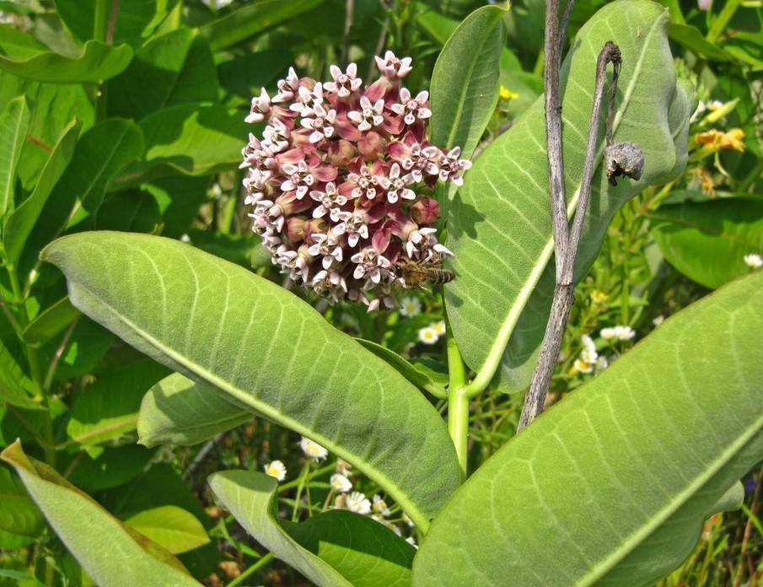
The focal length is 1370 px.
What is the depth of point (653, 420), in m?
0.295
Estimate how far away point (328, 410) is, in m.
0.328
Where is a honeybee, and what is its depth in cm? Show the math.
Pixel: (421, 273)
Opposite edges: (398, 271), (454, 277)
Size in the image = sqrt((454 - 398)^2 + (277 - 271)^2) = 56 px
True size: about 1.5 cm
Depth = focal length * true size / size in the image = 1370 * 1.5 / 56 = 36.7 cm
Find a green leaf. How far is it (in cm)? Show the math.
Pixel: (265, 357)
Opposite edges: (62, 239), (457, 475)
Size in the image = sqrt((457 - 62)^2 + (475 - 239)^2) = 460 px
True size: about 11.0 cm
Depth = focal length * true size / size in the image = 1370 * 11.0 / 460 = 32.8 cm
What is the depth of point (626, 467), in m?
0.299
